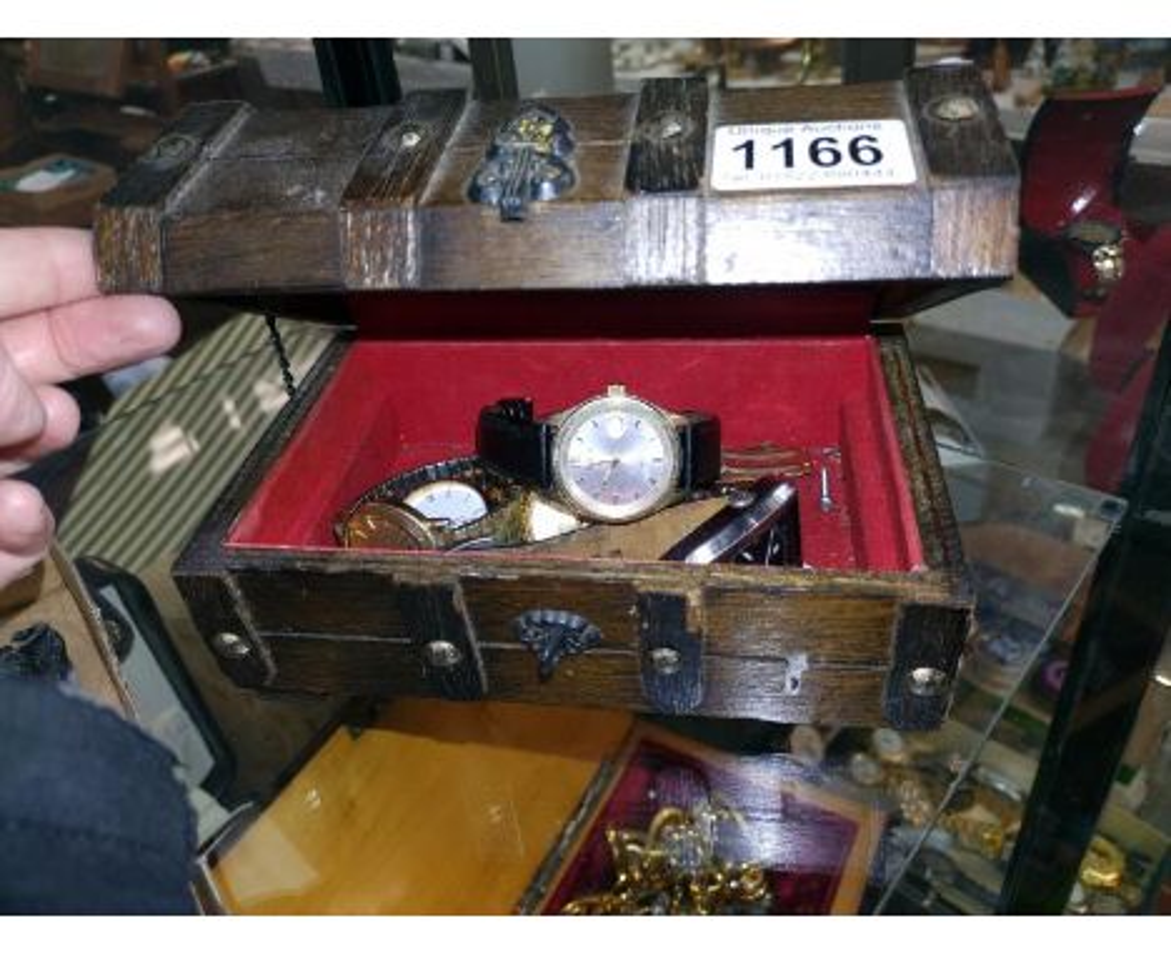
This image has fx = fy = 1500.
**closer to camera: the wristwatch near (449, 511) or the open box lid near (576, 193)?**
The open box lid.

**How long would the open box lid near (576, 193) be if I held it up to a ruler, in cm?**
20.6cm.

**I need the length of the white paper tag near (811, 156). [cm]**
4.4cm.

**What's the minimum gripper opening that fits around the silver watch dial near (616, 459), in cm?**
3.3cm.

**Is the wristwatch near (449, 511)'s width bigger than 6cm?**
No.

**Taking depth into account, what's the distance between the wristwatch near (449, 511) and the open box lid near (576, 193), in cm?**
12.2cm.

